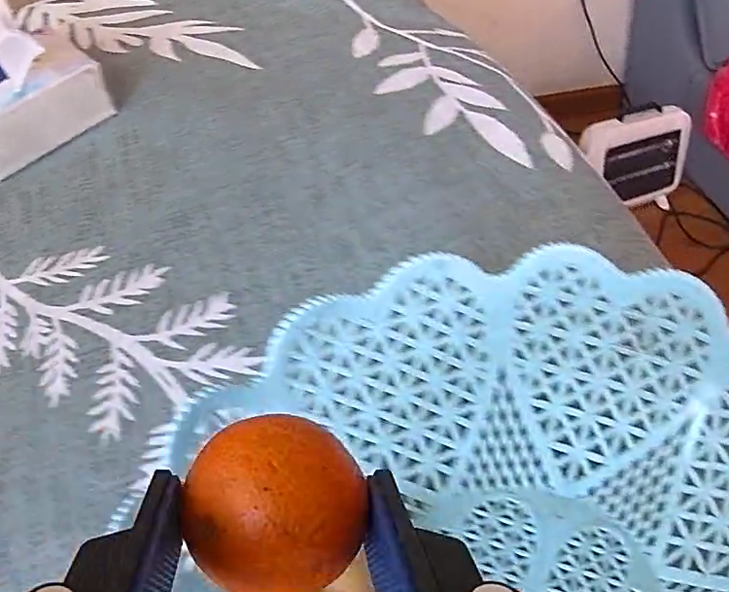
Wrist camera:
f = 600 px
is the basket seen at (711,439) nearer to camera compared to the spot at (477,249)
Yes.
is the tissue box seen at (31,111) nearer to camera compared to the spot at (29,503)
No.
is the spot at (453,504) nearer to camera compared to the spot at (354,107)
Yes.
